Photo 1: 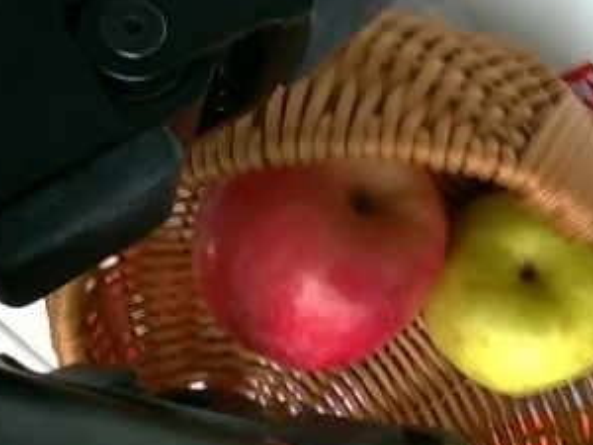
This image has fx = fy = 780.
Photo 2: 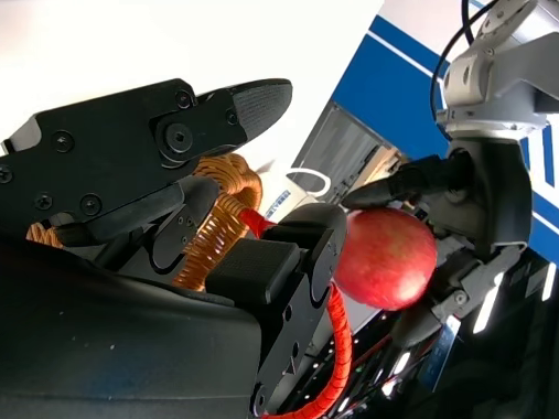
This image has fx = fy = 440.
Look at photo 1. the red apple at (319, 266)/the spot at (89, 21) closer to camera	the spot at (89, 21)
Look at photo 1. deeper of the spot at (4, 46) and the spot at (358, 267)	the spot at (358, 267)
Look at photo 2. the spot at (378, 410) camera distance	183.2 inches
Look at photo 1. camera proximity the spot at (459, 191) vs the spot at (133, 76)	the spot at (133, 76)
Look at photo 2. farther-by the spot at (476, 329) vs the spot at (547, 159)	131.9 inches
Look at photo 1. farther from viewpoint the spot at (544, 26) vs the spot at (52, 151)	the spot at (544, 26)
